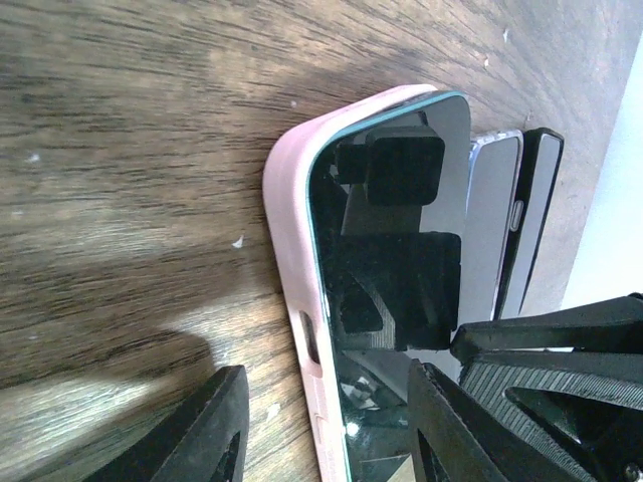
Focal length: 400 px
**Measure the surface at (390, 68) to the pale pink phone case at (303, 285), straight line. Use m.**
The distance from the surface at (390, 68) to the pale pink phone case at (303, 285) is 0.072 metres.

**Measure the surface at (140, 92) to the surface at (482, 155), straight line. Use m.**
The distance from the surface at (140, 92) to the surface at (482, 155) is 0.146 metres.

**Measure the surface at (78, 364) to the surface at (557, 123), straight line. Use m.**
The distance from the surface at (78, 364) to the surface at (557, 123) is 0.343 metres.

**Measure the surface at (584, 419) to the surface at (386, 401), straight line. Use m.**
The distance from the surface at (584, 419) to the surface at (386, 401) is 0.085 metres.

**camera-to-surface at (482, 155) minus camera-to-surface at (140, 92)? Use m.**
The extra depth of the surface at (482, 155) over the surface at (140, 92) is 0.105 metres.

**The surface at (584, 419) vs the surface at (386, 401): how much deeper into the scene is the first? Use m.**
The difference in camera distance, the surface at (584, 419) minus the surface at (386, 401), is 0.022 metres.

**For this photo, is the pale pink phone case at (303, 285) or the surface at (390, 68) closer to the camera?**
Depth-wise, of the pale pink phone case at (303, 285) and the surface at (390, 68), the nearer is the pale pink phone case at (303, 285).

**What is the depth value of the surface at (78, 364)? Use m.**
The surface at (78, 364) lies at roughly 0.070 metres from the camera.

